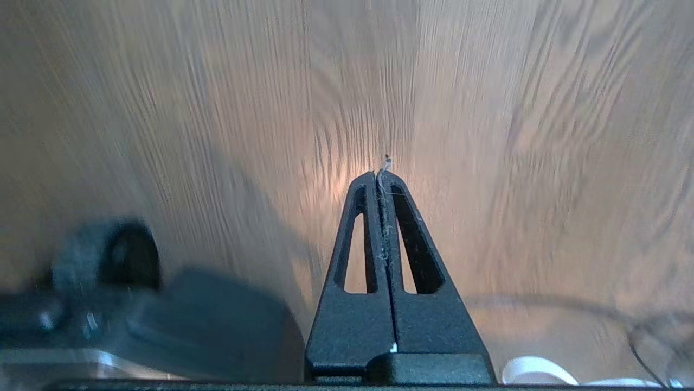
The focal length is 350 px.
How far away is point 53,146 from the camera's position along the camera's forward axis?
1.493ft

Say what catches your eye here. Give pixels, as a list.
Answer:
- thin cable [640,325]

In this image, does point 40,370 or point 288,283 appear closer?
point 40,370

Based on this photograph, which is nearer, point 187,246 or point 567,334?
point 187,246

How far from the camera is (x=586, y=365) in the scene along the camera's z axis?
66.2 cm

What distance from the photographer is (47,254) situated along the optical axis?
54.8 cm

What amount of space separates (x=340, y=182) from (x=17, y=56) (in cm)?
40.0

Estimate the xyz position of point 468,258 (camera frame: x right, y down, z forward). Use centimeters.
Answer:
(18.5, 9.1, 53.4)

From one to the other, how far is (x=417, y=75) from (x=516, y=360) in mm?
520

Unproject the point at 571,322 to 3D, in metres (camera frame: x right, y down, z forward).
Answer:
(0.390, 0.215, 0.603)

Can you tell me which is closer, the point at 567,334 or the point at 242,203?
the point at 242,203

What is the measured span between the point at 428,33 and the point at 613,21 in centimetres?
19.8

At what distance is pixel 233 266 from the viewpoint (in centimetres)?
55.4

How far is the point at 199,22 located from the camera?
0.38 m

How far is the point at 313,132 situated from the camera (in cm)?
44.0

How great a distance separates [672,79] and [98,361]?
663 mm

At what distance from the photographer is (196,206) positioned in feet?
1.64

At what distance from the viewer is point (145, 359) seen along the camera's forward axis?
1.017ft
